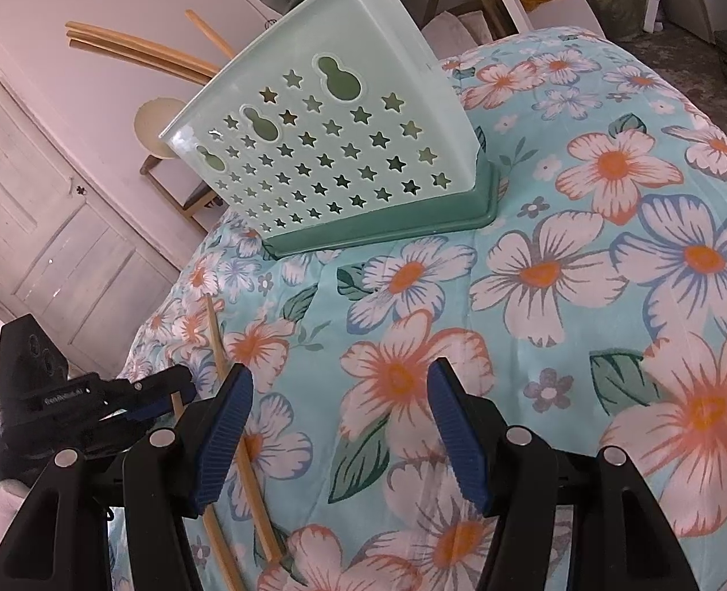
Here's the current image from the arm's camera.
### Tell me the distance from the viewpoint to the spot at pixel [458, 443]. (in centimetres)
8.7 centimetres.

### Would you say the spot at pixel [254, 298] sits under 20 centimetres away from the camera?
No.

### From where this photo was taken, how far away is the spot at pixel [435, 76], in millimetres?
143 millimetres.

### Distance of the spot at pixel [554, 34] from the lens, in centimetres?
24.4 centimetres.

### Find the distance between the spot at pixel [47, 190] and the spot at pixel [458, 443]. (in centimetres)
198.7 centimetres.

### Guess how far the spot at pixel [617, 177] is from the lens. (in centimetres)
12.7 centimetres.

